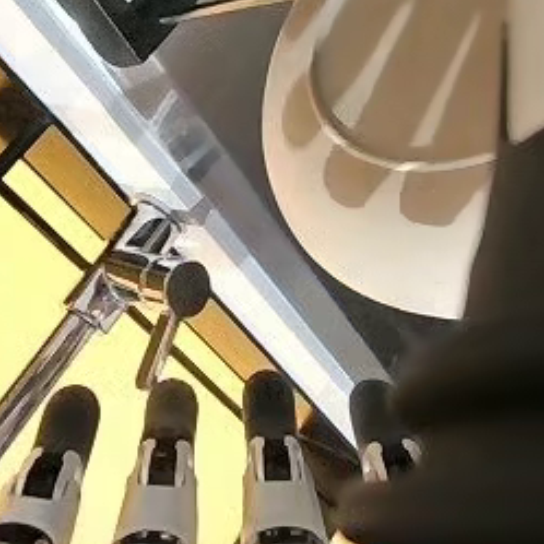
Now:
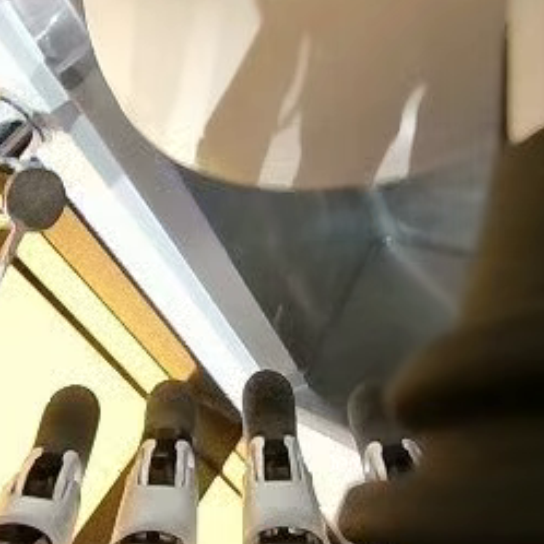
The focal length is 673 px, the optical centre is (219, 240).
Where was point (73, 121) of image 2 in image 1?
[206, 215]
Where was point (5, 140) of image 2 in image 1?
[150, 237]
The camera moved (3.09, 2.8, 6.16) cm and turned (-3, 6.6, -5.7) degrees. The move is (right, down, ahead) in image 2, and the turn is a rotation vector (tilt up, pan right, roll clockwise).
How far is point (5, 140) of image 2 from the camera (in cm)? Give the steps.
Match in image 1: (150, 237)
Lens distortion: small
Without the rotation = (150, 237) rotated by (3, -6.6, 5.7) degrees = (73, 190)
Disparity in x = 73 − 5 = 68 px
Pixels from centre = 73 − 219 = -146 px
Depth = (focal length × move right − pixels from centre × move ahead) / disparity = (673 × 3.09 − (-146) × 6.16) / 68 = (2079.57 − (-899.36)) / 68 = 2978.93 / 68 = 43.8 cm
